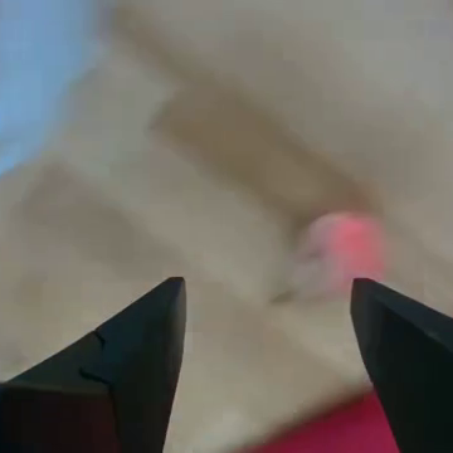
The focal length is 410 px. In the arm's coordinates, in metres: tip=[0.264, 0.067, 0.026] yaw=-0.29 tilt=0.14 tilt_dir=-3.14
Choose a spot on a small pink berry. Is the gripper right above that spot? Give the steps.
Small pink berry: at (345, 246)
Where the gripper would land: (287, 237)
Error right in the picture ≈ 0.020 m
Error up in the picture ≈ -0.001 m
Picture right, in the arm's axes = (cos(yaw), sin(yaw)) = (cos(-0.29), sin(-0.29)) = (0.958, -0.286)
Picture up, in the arm's axes = (-sin(yaw), cos(yaw)) = (0.286, 0.958)
Move = error right × picture right + error up × picture up = 0.020 × (0.958, -0.286) + (-0.001) × (0.286, 0.958) = (0.019, -0.007) m
New position = tip + move = (0.264, 0.067) + (0.019, -0.007) = (0.283, 0.060) m
Length of the move = √(0.019² + (-0.007)²) = 0.02025 m
Lined up (within 0.02 m)? 0.02025 ≥ 0.02, so no
